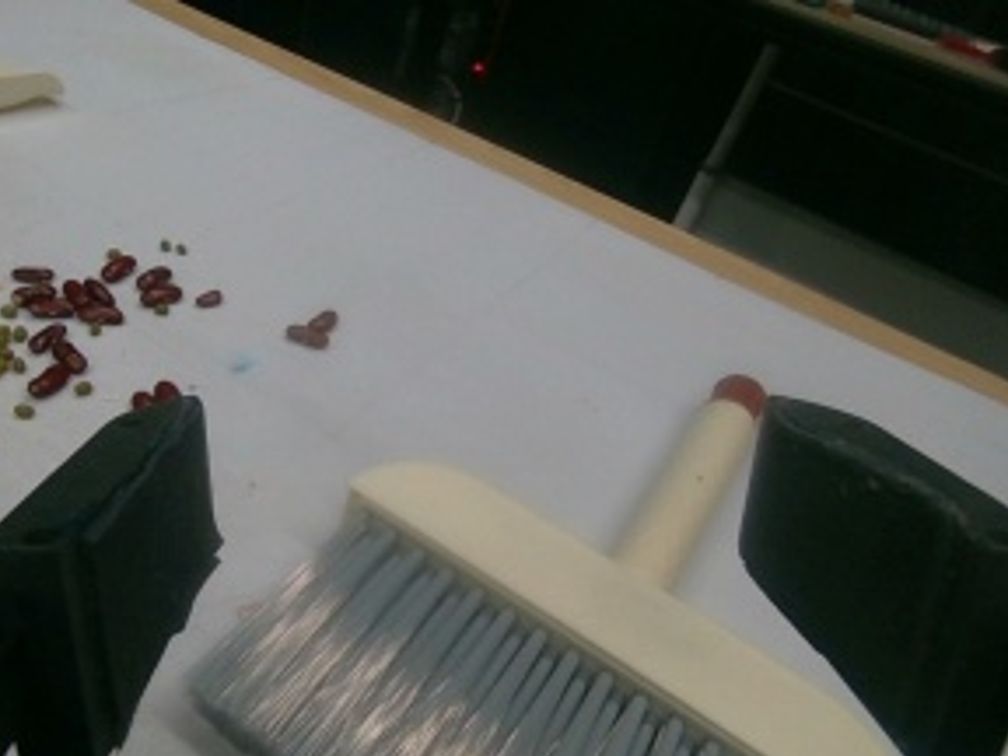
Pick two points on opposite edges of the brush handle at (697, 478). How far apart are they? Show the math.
Physical span: about 2.1 cm
Edge pixels: (670, 463), (721, 493)
Span in pixels = sqrt((721 - 670)^2 + (493 - 463)^2) = 59 px
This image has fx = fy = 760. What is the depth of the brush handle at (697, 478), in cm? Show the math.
Depth = focal length * physical span / span in pixels = 760 * 2.1 / 59 = 27.1 cm
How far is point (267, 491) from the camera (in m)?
0.237
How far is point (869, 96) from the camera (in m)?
1.410
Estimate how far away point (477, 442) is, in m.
0.281
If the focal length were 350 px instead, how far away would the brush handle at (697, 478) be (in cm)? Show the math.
Depth = focal length * physical span / span in pixels = 350 * 2.1 / 59 = 12.5 cm
